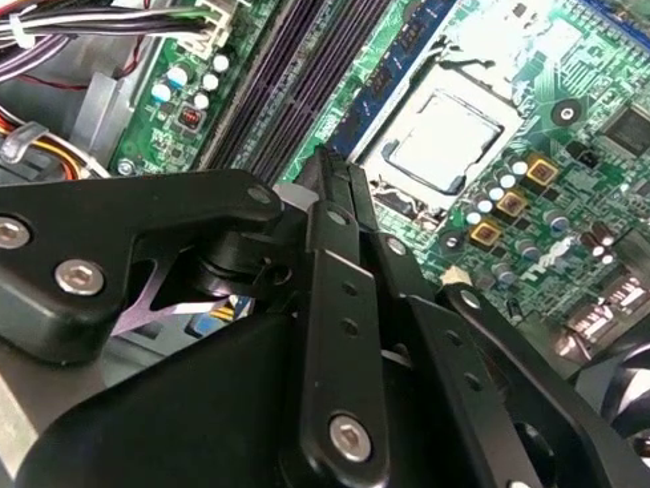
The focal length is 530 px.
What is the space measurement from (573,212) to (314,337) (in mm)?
206

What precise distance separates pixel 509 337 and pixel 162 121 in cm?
16.6

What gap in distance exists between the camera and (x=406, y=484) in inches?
2.89

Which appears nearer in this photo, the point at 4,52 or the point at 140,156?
the point at 4,52

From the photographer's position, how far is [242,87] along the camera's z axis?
0.202 meters

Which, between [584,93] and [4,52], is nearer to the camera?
[4,52]

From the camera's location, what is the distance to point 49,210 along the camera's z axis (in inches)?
3.14

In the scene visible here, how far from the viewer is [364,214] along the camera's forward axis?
143 millimetres

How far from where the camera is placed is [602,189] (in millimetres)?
241

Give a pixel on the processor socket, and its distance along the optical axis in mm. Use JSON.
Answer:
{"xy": [443, 141], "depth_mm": 221}

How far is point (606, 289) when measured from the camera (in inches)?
10.70

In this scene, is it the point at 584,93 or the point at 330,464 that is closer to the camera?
the point at 330,464

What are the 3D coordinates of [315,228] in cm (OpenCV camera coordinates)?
(-0.2, -0.4, 11.5)

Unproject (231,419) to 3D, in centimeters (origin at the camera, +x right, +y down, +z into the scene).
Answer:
(-1.2, 2.3, 6.9)

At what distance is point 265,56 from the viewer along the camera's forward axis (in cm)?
19.8

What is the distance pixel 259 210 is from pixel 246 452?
58 millimetres

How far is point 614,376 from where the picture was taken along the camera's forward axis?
0.225 metres

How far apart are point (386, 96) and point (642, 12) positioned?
0.079m
